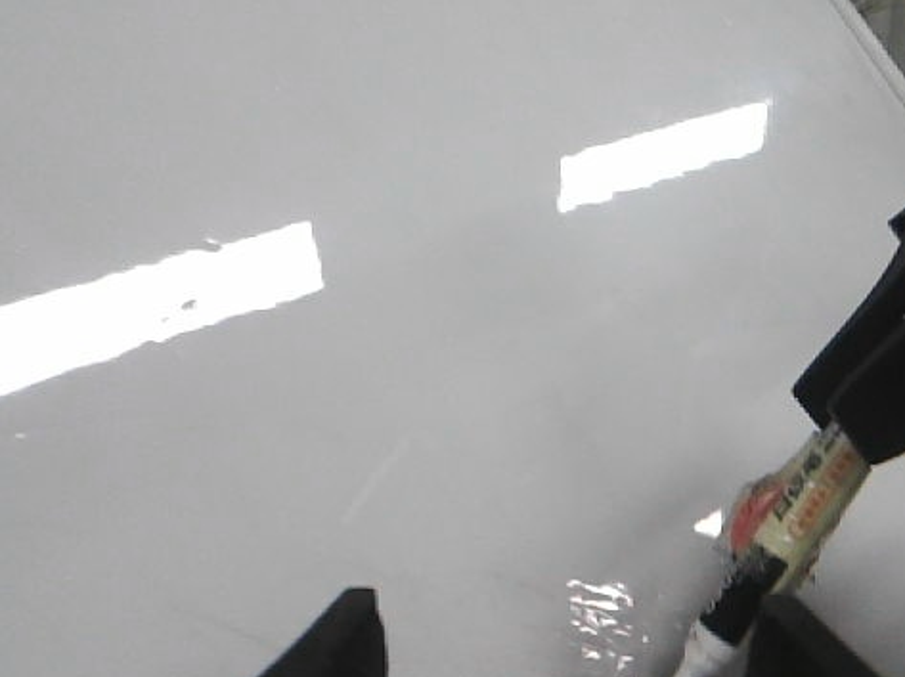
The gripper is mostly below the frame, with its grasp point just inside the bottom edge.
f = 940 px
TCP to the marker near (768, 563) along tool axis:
12.8 centimeters.
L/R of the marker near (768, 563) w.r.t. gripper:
Right.
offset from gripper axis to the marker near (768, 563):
5.7 centimeters right, 6.4 centimeters down.
